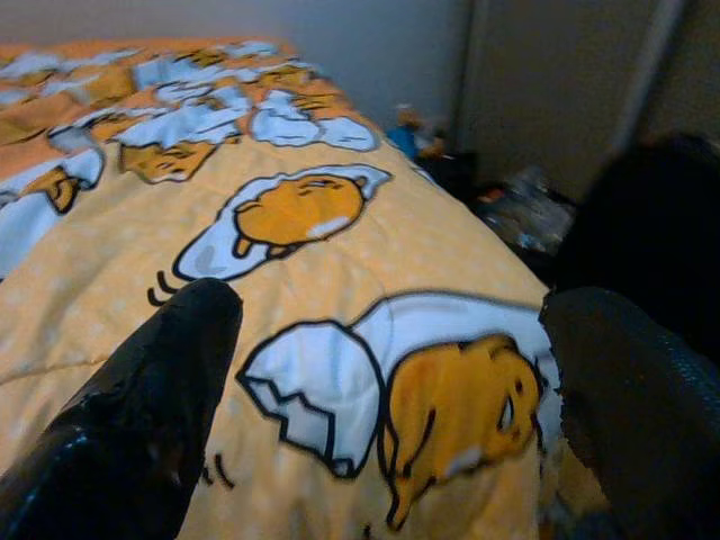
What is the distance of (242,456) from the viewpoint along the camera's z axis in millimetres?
271

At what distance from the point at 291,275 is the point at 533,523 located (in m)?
0.261

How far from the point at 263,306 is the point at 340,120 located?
0.387 meters

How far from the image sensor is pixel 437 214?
42.8 cm

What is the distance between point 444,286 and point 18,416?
28.6 centimetres

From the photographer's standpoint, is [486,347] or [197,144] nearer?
[486,347]

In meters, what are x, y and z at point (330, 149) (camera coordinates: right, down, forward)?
(-0.035, -0.138, 0.541)

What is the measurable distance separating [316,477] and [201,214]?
0.817 feet

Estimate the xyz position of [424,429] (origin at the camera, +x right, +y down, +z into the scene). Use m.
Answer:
(0.045, 0.112, 0.312)

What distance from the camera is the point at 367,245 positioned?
0.379 meters

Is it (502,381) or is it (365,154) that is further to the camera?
(365,154)

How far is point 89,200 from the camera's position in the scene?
43.8 centimetres

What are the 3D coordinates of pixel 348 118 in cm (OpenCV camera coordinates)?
(-1.6, -20.7, 64.5)

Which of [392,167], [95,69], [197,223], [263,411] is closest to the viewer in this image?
[263,411]

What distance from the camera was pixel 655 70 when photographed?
89.3 cm

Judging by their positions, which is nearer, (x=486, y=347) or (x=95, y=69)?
(x=486, y=347)

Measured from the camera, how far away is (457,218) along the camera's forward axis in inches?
16.86

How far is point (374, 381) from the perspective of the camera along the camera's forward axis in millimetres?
305

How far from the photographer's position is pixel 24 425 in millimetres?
259

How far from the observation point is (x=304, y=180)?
0.466 metres

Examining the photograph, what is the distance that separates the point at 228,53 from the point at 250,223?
0.791m

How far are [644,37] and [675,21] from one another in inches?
2.10

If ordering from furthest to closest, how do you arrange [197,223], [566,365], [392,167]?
[392,167]
[197,223]
[566,365]
